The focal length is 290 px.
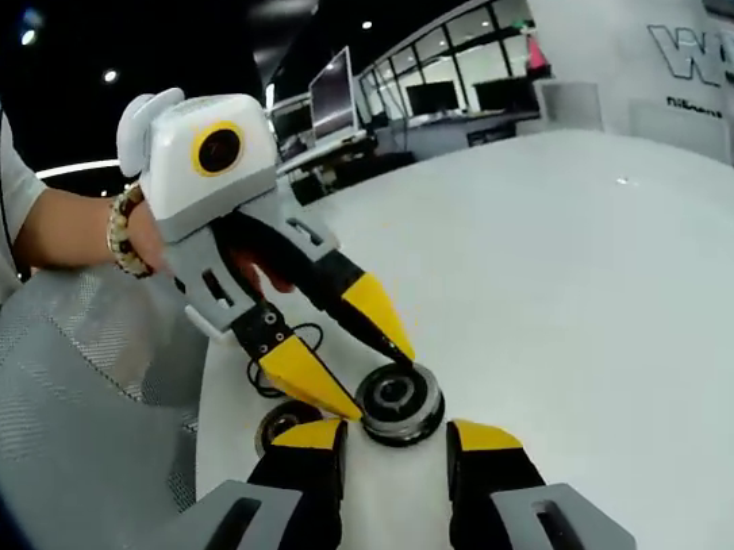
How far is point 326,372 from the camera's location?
11.6cm

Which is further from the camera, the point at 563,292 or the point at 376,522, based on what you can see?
the point at 563,292

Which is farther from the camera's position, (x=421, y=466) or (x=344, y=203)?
(x=344, y=203)

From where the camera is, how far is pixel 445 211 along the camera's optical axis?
13.83 inches

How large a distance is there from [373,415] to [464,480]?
0.210 ft

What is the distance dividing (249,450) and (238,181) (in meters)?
0.151

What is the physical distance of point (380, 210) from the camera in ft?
1.409

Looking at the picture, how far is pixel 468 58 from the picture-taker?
2.973 metres

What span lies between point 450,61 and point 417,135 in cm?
228.2

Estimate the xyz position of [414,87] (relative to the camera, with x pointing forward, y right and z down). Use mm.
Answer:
(2293, 406, -1817)

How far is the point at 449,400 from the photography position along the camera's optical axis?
0.133 metres

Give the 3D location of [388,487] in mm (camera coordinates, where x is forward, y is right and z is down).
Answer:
(102, 7, 95)

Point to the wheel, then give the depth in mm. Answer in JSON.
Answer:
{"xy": [398, 399], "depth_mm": 121}

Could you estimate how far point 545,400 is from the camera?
0.110m

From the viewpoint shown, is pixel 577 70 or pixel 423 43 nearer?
pixel 577 70

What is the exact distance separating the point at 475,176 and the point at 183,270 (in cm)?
47.3

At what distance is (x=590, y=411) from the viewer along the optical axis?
0.305 feet

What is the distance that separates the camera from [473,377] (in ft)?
0.457
